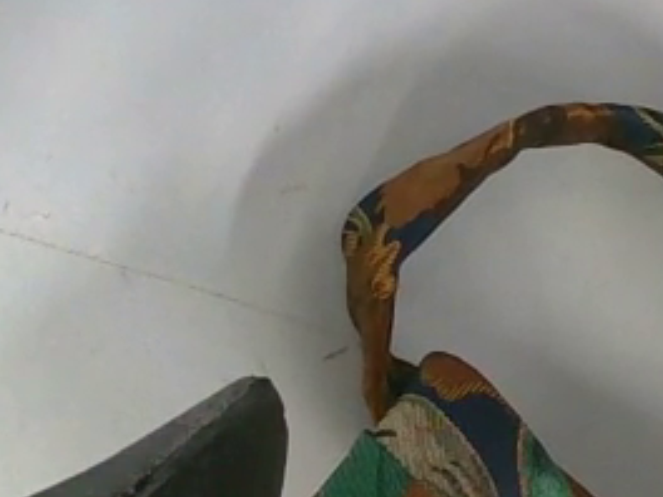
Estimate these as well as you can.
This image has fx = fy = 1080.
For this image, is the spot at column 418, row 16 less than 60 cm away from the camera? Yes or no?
Yes.
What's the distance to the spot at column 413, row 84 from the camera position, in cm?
About 25.8 cm.
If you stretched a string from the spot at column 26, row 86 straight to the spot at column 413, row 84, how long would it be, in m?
About 0.083 m.
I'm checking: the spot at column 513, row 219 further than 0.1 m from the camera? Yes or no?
Yes.
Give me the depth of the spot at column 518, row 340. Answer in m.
About 0.262 m.
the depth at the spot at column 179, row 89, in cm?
About 24.1 cm.
